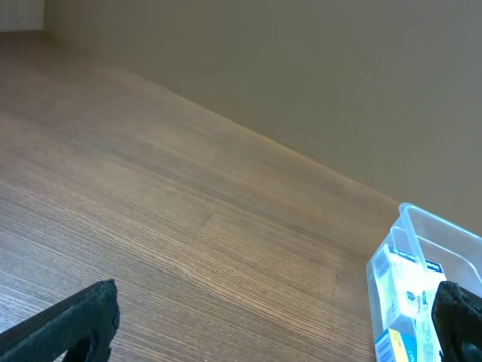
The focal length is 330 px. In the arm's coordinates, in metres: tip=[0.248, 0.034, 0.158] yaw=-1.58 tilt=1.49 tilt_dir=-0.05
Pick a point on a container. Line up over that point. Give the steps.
Container: at (458, 255)
Going straight down, the gripper lands: below the image
Gap right in the image: about 0.286 m
Gap up in the image: about 0.227 m
Image right, in the arm's axes = (cos(yaw), sin(yaw)) = (cos(-1.58), sin(-1.58)) = (-0.009, -1.000)
Image up, in the arm's axes = (-sin(yaw), cos(yaw)) = (1.000, -0.009)
Move = gap right * image right + gap up * image up = 0.286 * (-0.009, -1.000) + 0.227 * (1.000, -0.009) = (0.224, -0.288) m
Goal = tip + move = (0.248, 0.034) + (0.224, -0.288) = (0.472, -0.254) m
Distance to move = sqrt(0.224^2 + (-0.288)^2) = 0.365 m
Lined up to begin with (within 0.02 m)? 0.365 >= 0.02, so no
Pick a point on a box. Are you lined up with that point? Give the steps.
Box: at (404, 301)
Going straight down, the gripper lands: below the image
Gap right in the image: about 0.179 m
Gap up in the image: about 0.137 m
Image right, in the arm's axes = (cos(yaw), sin(yaw)) = (cos(-1.58), sin(-1.58)) = (-0.009, -1.000)
Image up, in the arm's axes = (-sin(yaw), cos(yaw)) = (1.000, -0.009)
Move = gap right * image right + gap up * image up = 0.179 * (-0.009, -1.000) + 0.137 * (1.000, -0.009) = (0.135, -0.180) m
Goal = tip + move = (0.248, 0.034) + (0.135, -0.180) = (0.383, -0.146) m
Distance to move = sqrt(0.135^2 + (-0.180)^2) = 0.225 m
Lined up (within 0.02 m)? 0.225 >= 0.02, so no
